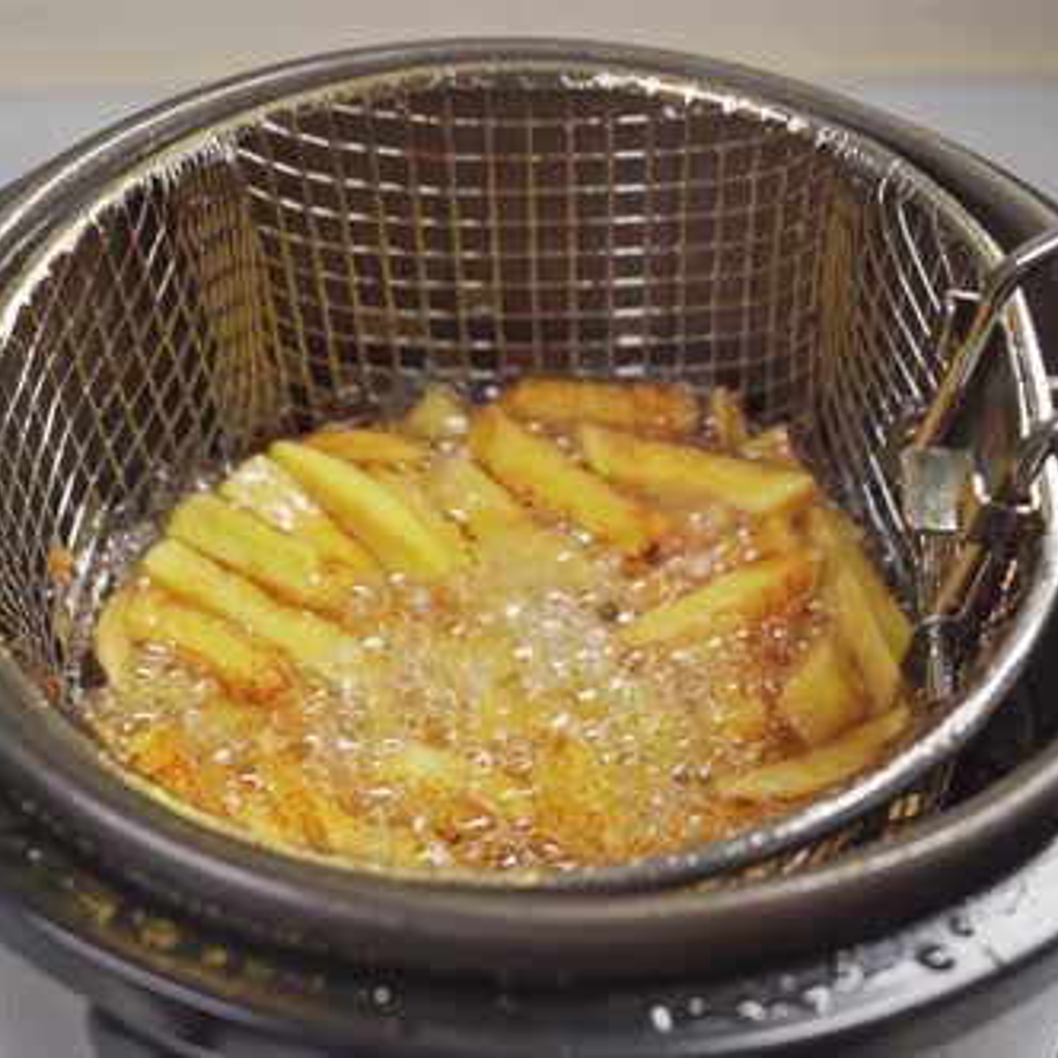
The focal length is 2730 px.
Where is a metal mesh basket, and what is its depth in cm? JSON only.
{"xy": [470, 301], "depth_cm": 50.6}
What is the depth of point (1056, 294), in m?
0.438
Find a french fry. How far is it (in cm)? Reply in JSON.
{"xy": [693, 473], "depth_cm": 49.3}
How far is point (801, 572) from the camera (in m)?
0.474
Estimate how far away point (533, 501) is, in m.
0.495
